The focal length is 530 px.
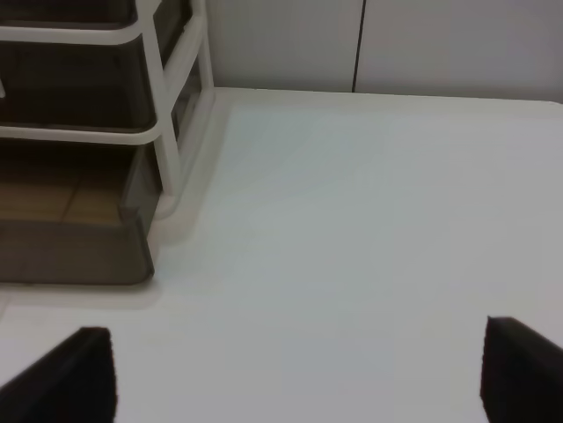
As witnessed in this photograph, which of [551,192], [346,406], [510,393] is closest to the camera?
[510,393]

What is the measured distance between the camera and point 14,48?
0.394 m

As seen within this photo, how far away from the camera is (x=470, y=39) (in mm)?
640

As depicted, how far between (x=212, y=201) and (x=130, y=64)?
162 mm

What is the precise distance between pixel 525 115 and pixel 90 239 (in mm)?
506

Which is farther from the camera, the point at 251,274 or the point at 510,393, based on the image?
the point at 251,274

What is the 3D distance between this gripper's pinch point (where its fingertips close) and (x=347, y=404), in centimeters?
29.2

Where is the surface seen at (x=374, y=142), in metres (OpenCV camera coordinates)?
(0.101, -0.078, 0.597)

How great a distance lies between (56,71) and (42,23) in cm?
3.8

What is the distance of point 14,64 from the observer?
404 mm

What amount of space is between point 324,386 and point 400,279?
12.1cm

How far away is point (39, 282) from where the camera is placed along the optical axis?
0.449 metres

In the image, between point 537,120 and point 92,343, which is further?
point 537,120

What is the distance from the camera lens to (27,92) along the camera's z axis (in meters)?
0.422

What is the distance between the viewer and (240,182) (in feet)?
1.789

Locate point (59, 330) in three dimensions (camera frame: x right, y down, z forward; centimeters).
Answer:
(-17.5, 9.2, 42.3)

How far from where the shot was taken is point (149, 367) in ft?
1.322

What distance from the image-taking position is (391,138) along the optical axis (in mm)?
601

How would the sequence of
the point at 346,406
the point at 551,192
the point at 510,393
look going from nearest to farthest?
the point at 510,393
the point at 346,406
the point at 551,192

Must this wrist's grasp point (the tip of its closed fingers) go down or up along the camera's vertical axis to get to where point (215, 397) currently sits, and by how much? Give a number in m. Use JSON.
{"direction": "down", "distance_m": 0.103}

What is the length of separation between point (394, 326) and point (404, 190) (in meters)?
0.161

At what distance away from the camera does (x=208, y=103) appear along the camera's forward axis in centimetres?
63.4

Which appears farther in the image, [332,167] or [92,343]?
[332,167]

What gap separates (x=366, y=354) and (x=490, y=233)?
182 mm

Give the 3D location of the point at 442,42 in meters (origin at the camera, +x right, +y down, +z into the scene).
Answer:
(0.189, -0.202, 0.644)

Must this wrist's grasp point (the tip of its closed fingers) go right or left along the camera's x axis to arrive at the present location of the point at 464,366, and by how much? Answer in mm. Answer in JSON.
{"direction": "right", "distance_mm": 134}

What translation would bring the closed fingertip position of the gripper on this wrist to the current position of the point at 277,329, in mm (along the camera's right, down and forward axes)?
(-7, 63, 308)
